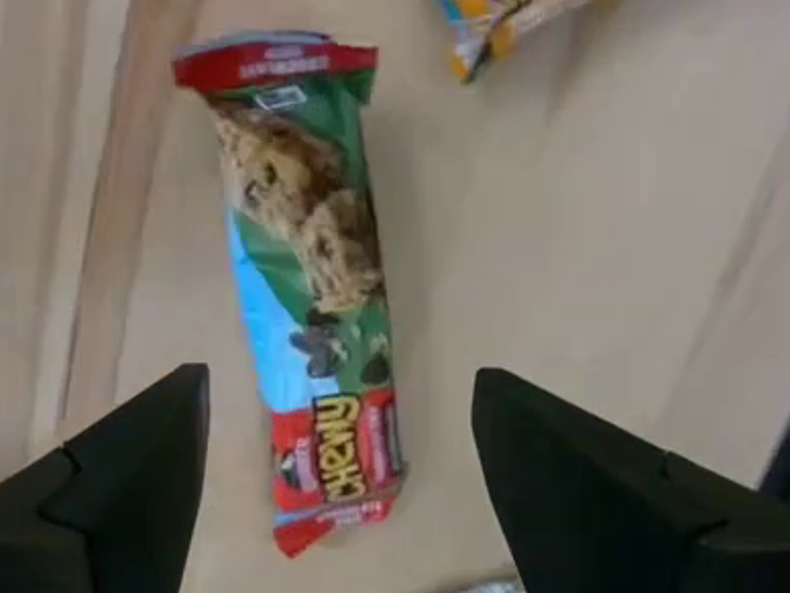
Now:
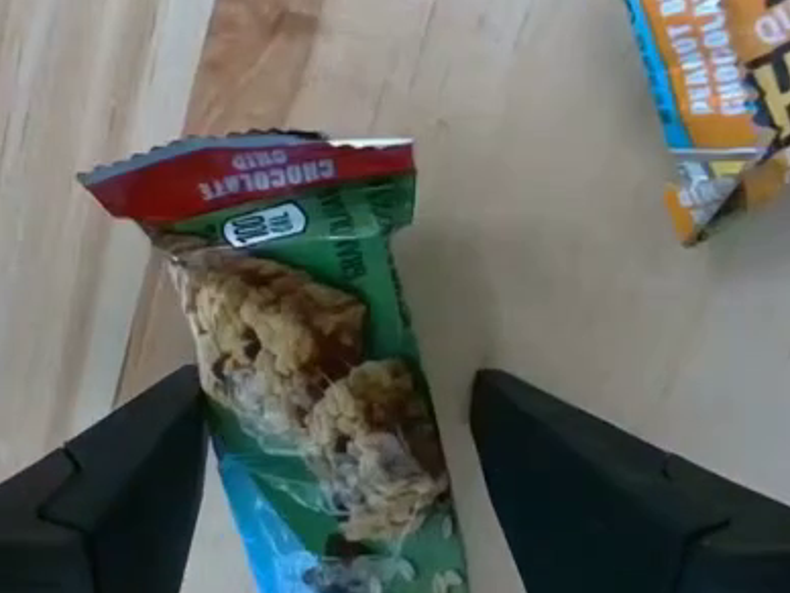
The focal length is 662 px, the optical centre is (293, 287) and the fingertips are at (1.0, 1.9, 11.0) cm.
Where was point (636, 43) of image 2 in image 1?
out of view
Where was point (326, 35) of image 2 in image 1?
out of view
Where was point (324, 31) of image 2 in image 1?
out of view
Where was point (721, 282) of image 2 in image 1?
[489, 112]
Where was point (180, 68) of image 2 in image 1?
out of view
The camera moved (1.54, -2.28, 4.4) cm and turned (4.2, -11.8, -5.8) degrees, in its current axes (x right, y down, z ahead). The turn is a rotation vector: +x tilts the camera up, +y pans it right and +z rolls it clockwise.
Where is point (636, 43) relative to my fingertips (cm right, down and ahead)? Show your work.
Same point in image 1: out of view, so can't triangulate
Estimated depth ≈ 9.0 cm
Right of the camera = (x − centre x) × depth / focal length = (636 − 293) × 9.0 / 662 = 4.7 cm
Down from the camera = (y − centre y) × depth / focal length = (43 − 287) × 9.0 / 662 = -3.3 cm
From the fingertips = (right, down, depth) − fingertips = (4.7, -3.3, 9.0) − (1.0, 1.9, 11.0) = (3.7, -5.2, -2.0) cm
Would closing now pinch that exact spot? no
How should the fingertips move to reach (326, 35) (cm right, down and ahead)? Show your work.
Same point in image 1: out of view, so can't triangulate
Estimated depth ≈ 9.1 cm
Right of the camera = (x − centre x) × depth / focal length = (326 − 293) × 9.1 / 662 = 0.5 cm
Down from the camera = (y − centre y) × depth / focal length = (35 − 287) × 9.1 / 662 = -3.5 cm
From the fingertips = (right, down, depth) − fingertips = (0.5, -3.5, 9.1) − (1.0, 1.9, 11.0) = (-0.5, -5.4, -1.9) cm
Would closing now pinch that exact spot? no
